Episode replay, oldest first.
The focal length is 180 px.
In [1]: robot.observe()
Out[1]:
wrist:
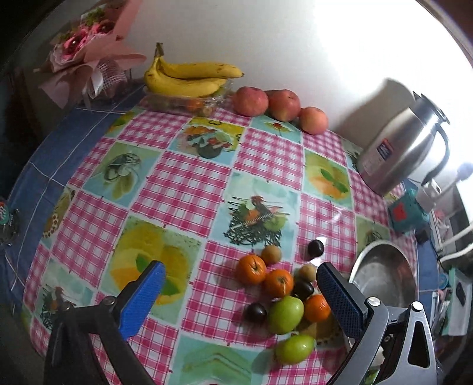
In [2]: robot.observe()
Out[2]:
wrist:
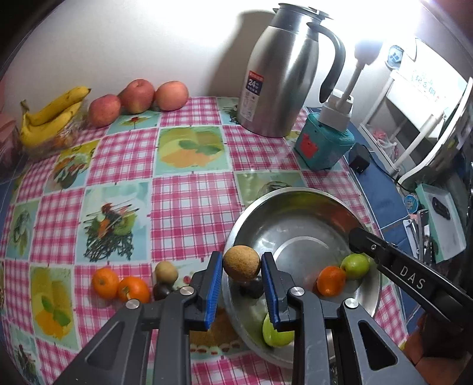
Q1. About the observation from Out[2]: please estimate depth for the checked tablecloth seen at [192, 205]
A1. Roughly 23.6 cm.

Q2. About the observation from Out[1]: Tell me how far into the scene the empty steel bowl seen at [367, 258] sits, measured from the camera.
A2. Approximately 24.9 cm.

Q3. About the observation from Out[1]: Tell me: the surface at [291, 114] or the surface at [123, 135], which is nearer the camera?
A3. It's the surface at [123, 135].

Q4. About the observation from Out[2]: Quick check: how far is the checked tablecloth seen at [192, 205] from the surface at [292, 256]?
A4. 14.9 cm

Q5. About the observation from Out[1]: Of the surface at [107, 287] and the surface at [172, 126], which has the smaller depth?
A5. I'd say the surface at [107, 287].

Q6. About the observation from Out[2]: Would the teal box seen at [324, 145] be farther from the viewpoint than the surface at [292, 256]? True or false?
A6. True.

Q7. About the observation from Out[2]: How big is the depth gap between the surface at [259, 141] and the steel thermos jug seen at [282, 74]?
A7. Estimated 9.2 cm.

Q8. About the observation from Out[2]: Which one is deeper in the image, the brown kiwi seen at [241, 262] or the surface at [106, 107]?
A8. That would be the surface at [106, 107].

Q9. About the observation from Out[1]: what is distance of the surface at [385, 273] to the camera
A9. The surface at [385, 273] sits about 25.5 cm away.

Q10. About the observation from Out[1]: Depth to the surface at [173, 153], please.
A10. That's 28.9 cm.

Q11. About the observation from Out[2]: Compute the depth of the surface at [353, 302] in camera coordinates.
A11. Somewhere near 6.4 cm.

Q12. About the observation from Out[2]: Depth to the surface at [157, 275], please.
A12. The depth is 16.8 cm.

